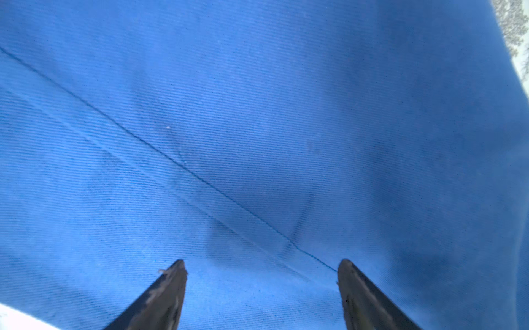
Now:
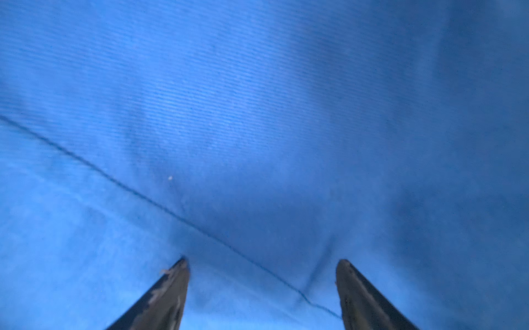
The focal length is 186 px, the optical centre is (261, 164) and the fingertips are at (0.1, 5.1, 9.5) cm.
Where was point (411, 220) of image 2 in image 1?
[383, 166]
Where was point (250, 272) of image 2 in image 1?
[242, 217]
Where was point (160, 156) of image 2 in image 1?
[159, 109]
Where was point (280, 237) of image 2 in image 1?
[266, 184]
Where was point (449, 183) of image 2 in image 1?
[414, 130]
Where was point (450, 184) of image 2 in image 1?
[415, 131]
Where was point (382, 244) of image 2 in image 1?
[360, 192]
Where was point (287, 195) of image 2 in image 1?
[269, 146]
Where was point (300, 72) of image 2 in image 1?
[269, 35]
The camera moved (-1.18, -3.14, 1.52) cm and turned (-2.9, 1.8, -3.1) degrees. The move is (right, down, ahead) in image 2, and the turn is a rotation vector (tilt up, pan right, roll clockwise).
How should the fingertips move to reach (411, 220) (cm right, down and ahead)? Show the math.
Match in image 1: (383, 166)
Lens distortion: small
Without the rotation = (383, 166) rotated by (2.9, -1.8, 3.1) degrees = (375, 163)
Parallax in y = 163 - 220 = -57 px
Pixels from centre = 163 - 164 = -1 px
Depth = (focal length * move down - pixels from centre * move ahead) / parallax = (186 * (-3.14) - (-1) * 1.52) / (-57) = (-584.04 - (-1.52)) / (-57) = -582.52 / (-57) = 10.2 cm
Right of the camera: about 8.3 cm
Down from the camera: about 2.9 cm
Offset = (right, down, depth) - fingertips = (8.3, 2.9, 10.2) - (0.1, 5.1, 9.5) = (8.2, -2.2, 0.7) cm
Between the fingers? no
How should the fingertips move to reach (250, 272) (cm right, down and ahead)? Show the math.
Match in image 1: (242, 217)
Lens distortion: small
Without the rotation = (242, 217) rotated by (2.9, -1.8, 3.1) degrees = (234, 206)
Parallax in y = 206 - 272 = -66 px
Pixels from centre = 206 - 164 = 42 px
Depth = (focal length * move down - pixels from centre * move ahead) / parallax = (186 * (-3.14) - 42 * 1.52) / (-66) = (-584.04 - 63.84) / (-66) = -647.88 / (-66) = 9.8 cm
Right of the camera: about -0.6 cm
Down from the camera: about 5.3 cm
Offset = (right, down, depth) - fingertips = (-0.6, 5.3, 9.8) - (0.1, 5.1, 9.5) = (-0.7, 0.2, 0.3) cm
Between the fingers? yes
